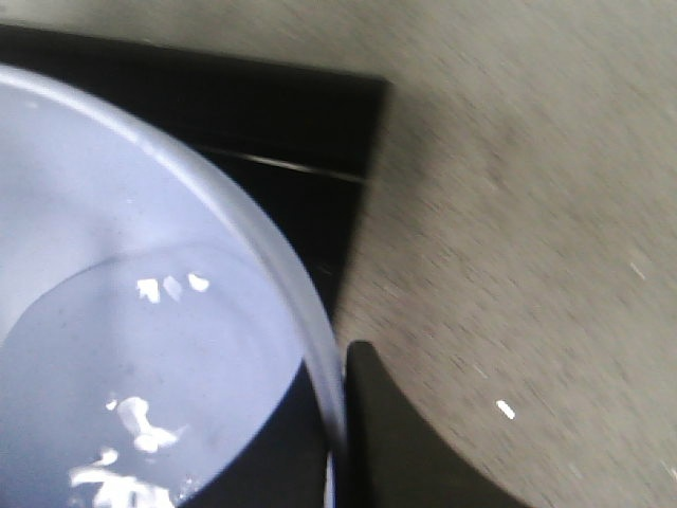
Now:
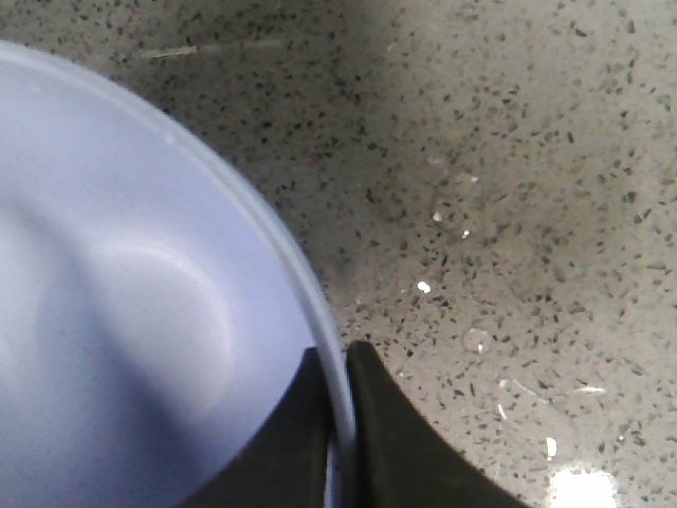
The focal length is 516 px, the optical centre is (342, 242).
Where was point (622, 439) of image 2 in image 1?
out of view
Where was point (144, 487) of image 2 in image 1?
out of view
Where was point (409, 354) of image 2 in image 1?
out of view
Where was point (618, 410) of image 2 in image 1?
out of view
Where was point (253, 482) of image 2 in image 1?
on the gripper
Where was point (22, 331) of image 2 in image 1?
hidden
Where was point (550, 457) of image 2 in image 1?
out of view
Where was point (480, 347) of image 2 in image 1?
out of view
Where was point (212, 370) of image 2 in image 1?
out of view
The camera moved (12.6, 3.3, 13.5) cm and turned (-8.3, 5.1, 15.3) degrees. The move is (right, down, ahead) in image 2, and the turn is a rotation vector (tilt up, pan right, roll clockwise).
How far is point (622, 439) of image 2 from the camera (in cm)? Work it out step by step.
Match in image 1: out of view, so can't triangulate
Depth ≈ 14.6 cm
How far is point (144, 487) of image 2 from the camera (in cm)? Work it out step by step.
Match in image 1: out of view, so can't triangulate
Depth ≈ 14.1 cm
